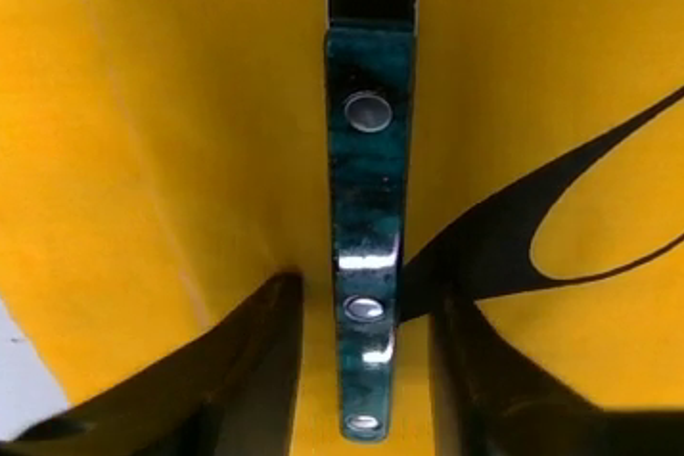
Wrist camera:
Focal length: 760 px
Input: The fork at pixel (368, 261) closer than 2 inches to the fingertips? True or false?
Output: true
